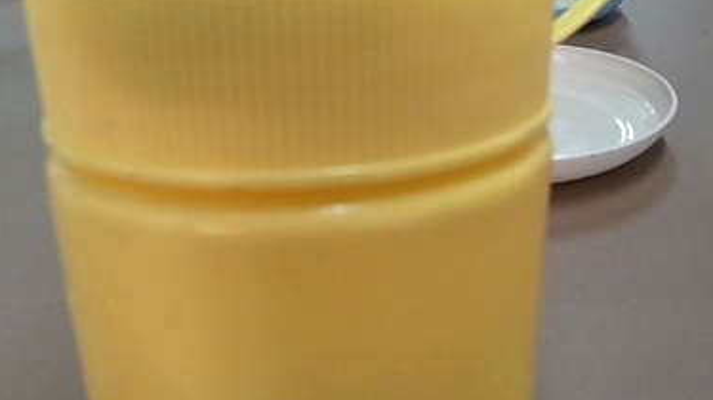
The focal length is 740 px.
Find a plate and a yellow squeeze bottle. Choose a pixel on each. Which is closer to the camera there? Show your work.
Plate: at (614, 105), depth ≈ 47.0 cm
Yellow squeeze bottle: at (292, 80), depth ≈ 6.7 cm
Depths: 6.7 < 47.0
Closer to the camera: yellow squeeze bottle
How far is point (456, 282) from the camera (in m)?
0.078
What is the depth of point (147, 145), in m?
0.070
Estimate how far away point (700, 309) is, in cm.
29.7
